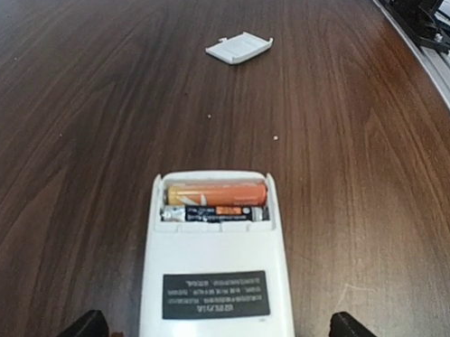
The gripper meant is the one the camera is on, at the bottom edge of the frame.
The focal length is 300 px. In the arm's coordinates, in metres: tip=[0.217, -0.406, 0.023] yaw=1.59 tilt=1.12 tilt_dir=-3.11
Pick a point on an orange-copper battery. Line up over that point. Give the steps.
Orange-copper battery: at (249, 193)
Where the gripper would land: (217, 330)
Offset right in the image ≈ 0.014 m
Offset up in the image ≈ 0.059 m
Image right, in the arm's axes = (cos(yaw), sin(yaw)) = (cos(1.59), sin(1.59)) = (-0.019, 1.000)
Image up, in the arm's axes = (-sin(yaw), cos(yaw)) = (-1.000, -0.019)
Move = offset right · image right + offset up · image up = 0.014 · (-0.019, 1.000) + 0.059 · (-1.000, -0.019) = (-0.059, 0.013) m
Goal = tip + move = (0.217, -0.406) + (-0.059, 0.013) = (0.158, -0.393) m
Distance to move = √((-0.059)² + 0.013²) = 0.060 m
Already lined up (within 0.02 m)? 0.060 ≥ 0.02, so no
